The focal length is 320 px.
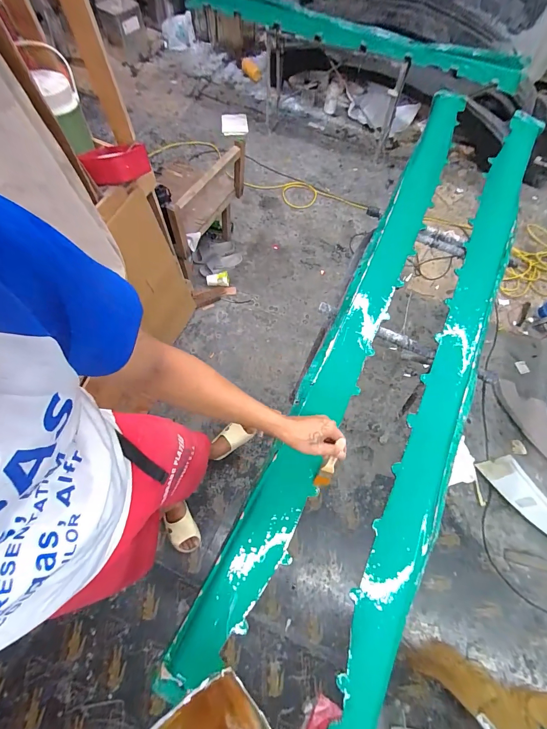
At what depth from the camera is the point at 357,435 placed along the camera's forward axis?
1.491 meters

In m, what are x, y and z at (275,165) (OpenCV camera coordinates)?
(0.016, -1.405, 2.275)

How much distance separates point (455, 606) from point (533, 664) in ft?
1.038

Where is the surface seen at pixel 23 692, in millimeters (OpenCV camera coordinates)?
(-860, 1130, 1110)

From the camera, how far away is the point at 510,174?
41.58 inches

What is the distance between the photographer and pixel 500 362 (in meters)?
1.626

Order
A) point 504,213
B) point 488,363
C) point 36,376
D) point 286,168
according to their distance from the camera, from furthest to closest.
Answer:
point 286,168 → point 488,363 → point 504,213 → point 36,376

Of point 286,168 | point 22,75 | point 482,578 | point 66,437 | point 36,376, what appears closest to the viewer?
point 36,376

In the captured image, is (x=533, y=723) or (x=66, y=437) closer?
(x=66, y=437)

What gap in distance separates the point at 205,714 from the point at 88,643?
113.6 centimetres

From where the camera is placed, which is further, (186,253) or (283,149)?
(283,149)

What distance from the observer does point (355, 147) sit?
2.345m

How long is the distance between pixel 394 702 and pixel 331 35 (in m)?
3.046

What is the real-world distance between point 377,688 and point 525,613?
1105 mm

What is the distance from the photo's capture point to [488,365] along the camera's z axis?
163.8 centimetres

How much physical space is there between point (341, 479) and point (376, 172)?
200.7cm

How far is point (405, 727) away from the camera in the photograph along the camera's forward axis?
1086 mm

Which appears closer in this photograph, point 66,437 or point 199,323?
point 66,437

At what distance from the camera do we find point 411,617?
121.6cm

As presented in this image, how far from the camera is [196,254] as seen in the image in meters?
1.887

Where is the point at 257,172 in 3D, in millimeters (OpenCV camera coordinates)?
(-114, -1364, 2291)

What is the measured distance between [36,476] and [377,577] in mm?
626

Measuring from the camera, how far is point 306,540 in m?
1.317
